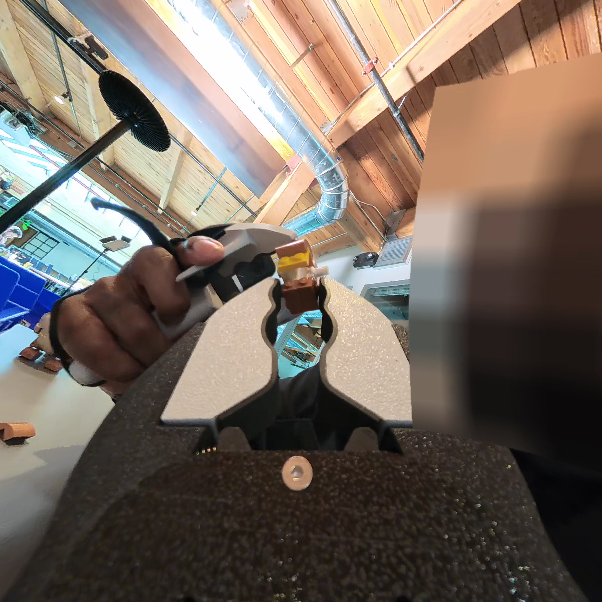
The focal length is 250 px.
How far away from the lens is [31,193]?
1.178 metres

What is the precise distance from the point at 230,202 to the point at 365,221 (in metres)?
2.802

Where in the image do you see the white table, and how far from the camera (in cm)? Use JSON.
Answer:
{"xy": [49, 407], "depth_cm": 27.0}

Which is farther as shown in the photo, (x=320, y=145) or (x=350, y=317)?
(x=320, y=145)

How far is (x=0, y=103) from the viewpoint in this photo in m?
4.125

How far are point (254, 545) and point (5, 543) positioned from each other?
0.182 m

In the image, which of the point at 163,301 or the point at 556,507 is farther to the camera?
the point at 556,507

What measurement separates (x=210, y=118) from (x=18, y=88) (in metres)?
5.022

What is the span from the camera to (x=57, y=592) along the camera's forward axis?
0.036m

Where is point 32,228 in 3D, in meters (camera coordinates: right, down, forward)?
(-5.227, -1.413, 4.916)

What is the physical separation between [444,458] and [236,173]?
2.507m

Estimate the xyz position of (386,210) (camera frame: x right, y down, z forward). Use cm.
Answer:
(101.5, -107.0, 298.8)

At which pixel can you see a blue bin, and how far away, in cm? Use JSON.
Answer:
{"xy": [19, 299], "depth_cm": 39.9}

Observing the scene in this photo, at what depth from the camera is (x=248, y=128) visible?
2342 millimetres

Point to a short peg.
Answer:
(320, 271)

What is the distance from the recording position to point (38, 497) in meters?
0.160

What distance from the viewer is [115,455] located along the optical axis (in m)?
0.055

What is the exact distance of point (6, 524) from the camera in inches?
5.28

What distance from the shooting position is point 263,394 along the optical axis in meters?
0.069

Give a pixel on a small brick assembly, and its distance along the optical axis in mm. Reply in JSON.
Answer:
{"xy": [296, 273], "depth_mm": 134}

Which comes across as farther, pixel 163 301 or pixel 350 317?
pixel 163 301
